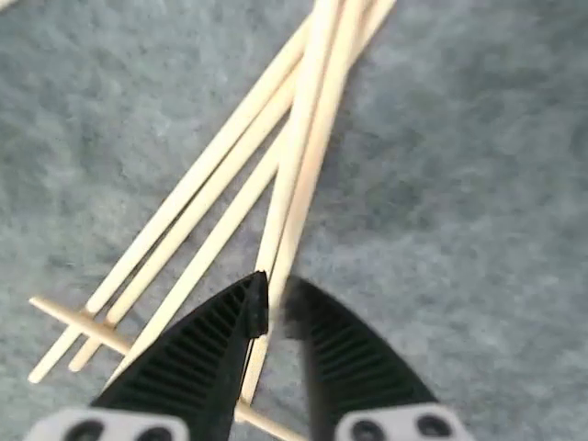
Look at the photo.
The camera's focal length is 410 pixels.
Q1. Work out how far the point at (127,197) is from the camera's viewpoint.
A1. 141 mm.

Q2. Please report the distance between the lens and the point at (253,118).
A2. 125 mm.

Q3. For the point at (466,159) and the point at (211,390), which is farther from the camera?
A3. The point at (466,159).

Q4. How much distance separates the camera from the point at (290,377)?
A4. 185 mm.

Q5. does the point at (384,196) exceed 200 mm in distance from the camera
A5. Nope.

